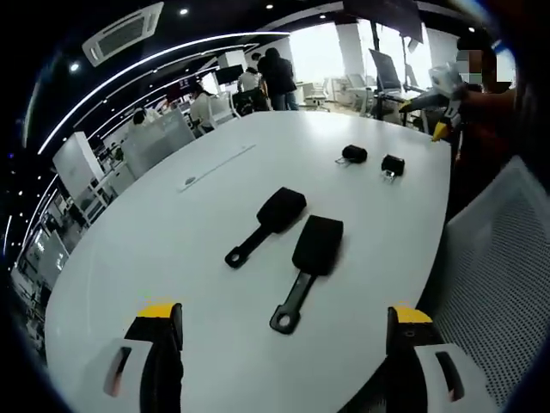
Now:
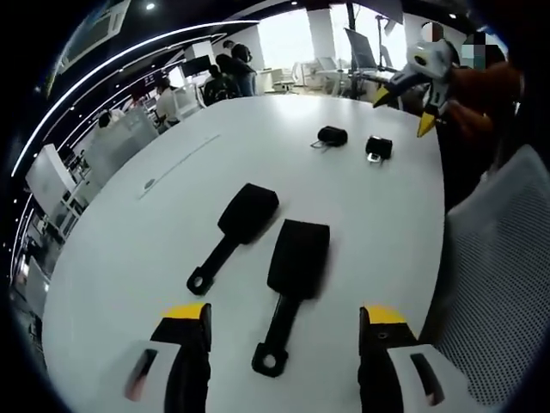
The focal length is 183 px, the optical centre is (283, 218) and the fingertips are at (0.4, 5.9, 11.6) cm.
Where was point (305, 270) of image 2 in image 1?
[321, 252]
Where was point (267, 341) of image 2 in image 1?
[285, 304]
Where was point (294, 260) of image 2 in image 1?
[313, 244]
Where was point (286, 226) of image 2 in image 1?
[310, 220]
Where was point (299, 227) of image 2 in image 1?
[320, 222]
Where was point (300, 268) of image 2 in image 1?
[317, 250]
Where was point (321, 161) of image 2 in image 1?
[344, 174]
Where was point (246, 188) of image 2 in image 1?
[280, 191]
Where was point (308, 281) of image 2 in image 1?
[323, 263]
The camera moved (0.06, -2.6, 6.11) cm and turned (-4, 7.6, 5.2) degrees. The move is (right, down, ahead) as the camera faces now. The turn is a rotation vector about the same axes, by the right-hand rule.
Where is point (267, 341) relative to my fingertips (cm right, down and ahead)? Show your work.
Match in image 1: (285, 304)
Lens distortion: too large to triangulate
Depth ≈ 14.0 cm
Right of the camera ≈ -1.4 cm
Down from the camera ≈ 11.3 cm
Offset = (right, down, depth) - fingertips = (-1.4, 11.3, 14.0) - (0.4, 5.9, 11.6) = (-1.8, 5.4, 2.4) cm
Between the fingers? no
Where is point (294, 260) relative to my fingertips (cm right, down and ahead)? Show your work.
Match in image 1: (313, 244)
Lens distortion: small
Corrected for the turn = (313, 244) rotated by (4, -7.6, -5.2) degrees = (290, 229)
Shift in y = 229 - 260 = -31 px
Pixels from centre = 229 - 218 = 11 px
Depth = (focal length · move down - pixels from centre · move ahead) / shift = (183 · (-2.6) - 11 · 6.11) / (-31) = (-475.8 - 67.21) / (-31) = -543.01 / (-31) = 17.5 cm
Right of the camera = (x - centre x) · depth / focal length = (294 - 283) · 17.5 / 183 = 1.1 cm
Down from the camera = (y - centre y) · depth / focal length = (260 - 218) · 17.5 / 183 = 4.0 cm
Offset = (right, down, depth) - fingertips = (1.1, 4.0, 17.5) - (0.4, 5.9, 11.6) = (0.7, -1.9, 5.9) cm
Between the fingers? no
